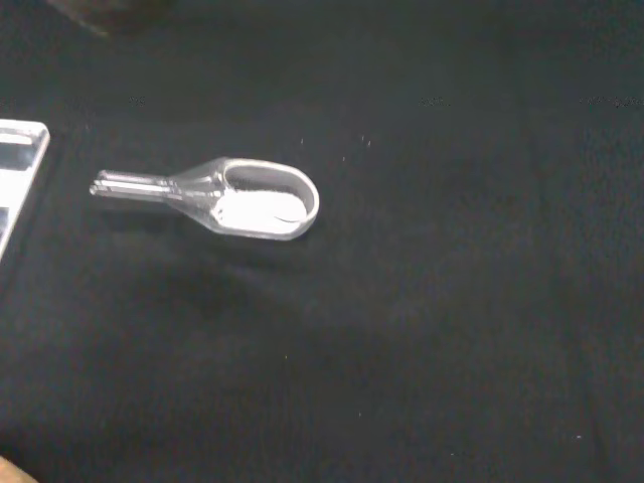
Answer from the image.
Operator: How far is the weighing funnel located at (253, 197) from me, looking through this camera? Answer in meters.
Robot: about 0.301 meters
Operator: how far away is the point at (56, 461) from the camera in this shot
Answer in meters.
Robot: about 0.232 meters
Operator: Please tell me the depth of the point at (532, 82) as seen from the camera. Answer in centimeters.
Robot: about 36.4 centimeters
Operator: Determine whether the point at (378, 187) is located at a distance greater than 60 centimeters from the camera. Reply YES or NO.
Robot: NO
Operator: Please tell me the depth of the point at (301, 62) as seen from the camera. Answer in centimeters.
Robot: about 36.5 centimeters
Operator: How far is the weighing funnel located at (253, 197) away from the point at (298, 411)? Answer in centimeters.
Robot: about 10.8 centimeters
